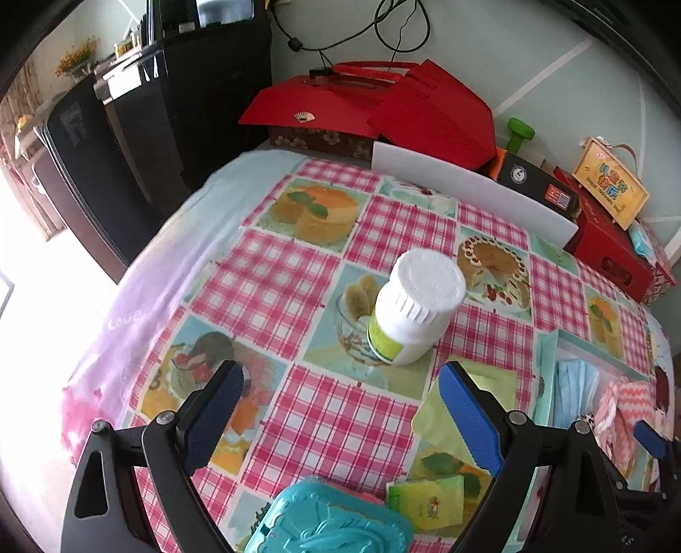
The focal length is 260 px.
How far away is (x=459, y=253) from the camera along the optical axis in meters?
0.296

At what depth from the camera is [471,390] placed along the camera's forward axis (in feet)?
0.277

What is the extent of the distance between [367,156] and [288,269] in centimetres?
39.0

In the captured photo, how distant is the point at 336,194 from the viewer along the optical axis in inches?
13.32

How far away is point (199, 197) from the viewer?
0.331m

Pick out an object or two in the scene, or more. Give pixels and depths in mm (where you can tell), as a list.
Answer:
- teal plastic box [328, 523]
- green packet [426, 502]: 142 mm
- black cabinet [141, 128]
- white bottle [413, 306]: 149 mm

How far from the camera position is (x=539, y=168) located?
0.296m

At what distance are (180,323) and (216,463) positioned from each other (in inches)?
5.50

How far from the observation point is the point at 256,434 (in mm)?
188

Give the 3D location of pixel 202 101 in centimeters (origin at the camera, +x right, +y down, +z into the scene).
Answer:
(-27.9, -39.1, 37.1)

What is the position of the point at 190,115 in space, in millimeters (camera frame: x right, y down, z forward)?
(-300, -359, 373)

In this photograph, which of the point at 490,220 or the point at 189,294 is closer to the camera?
the point at 189,294

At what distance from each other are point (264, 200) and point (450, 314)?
281 mm

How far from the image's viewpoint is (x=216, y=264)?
26.7 cm

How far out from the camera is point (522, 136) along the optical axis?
0.422 metres

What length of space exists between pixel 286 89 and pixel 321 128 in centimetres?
17.6

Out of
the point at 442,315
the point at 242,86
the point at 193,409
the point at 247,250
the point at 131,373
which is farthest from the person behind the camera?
the point at 242,86

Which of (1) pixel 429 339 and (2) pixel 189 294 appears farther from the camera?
(2) pixel 189 294
